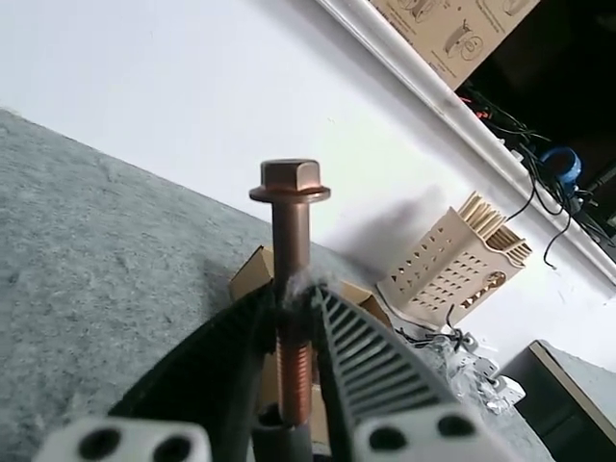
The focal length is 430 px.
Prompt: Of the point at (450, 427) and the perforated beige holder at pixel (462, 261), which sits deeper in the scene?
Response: the perforated beige holder at pixel (462, 261)

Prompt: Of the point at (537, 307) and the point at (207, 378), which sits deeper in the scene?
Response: the point at (537, 307)

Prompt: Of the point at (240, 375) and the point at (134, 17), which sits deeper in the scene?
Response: the point at (134, 17)

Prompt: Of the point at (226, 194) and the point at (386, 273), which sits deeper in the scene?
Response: the point at (386, 273)

